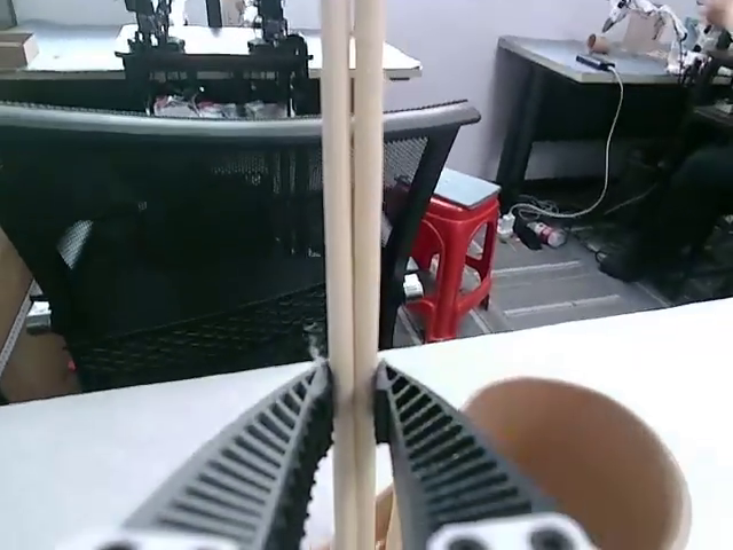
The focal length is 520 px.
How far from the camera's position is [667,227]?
4.381 ft

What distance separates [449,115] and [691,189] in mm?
1098

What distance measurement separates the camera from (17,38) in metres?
1.02

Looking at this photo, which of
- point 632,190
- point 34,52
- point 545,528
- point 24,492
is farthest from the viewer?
point 632,190

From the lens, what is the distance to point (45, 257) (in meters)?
0.45

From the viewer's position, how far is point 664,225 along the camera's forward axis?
133.5 centimetres

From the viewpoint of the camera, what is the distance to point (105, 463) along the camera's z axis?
0.32m

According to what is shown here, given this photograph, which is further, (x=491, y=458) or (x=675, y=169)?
(x=675, y=169)

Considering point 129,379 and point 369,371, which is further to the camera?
point 129,379

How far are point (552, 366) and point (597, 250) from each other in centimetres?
128.5

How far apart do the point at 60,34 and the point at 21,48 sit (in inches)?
9.27

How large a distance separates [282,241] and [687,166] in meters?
1.17

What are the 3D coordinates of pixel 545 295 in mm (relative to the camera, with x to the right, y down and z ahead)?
(505, 69, 1381)

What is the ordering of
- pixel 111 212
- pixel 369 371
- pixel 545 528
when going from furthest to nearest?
1. pixel 111 212
2. pixel 369 371
3. pixel 545 528

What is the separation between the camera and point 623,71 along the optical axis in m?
1.34

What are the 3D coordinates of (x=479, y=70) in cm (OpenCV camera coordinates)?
(40.2, -64.2, 168.9)

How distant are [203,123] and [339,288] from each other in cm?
30.5

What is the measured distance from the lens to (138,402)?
0.36 m

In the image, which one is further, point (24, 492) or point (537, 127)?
point (537, 127)

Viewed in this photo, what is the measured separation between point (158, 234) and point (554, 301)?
1.15 m

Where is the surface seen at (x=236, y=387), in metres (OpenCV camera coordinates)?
(-0.085, 0.085, 0.374)

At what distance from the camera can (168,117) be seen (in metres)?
0.38

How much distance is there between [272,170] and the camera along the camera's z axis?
1.430 ft
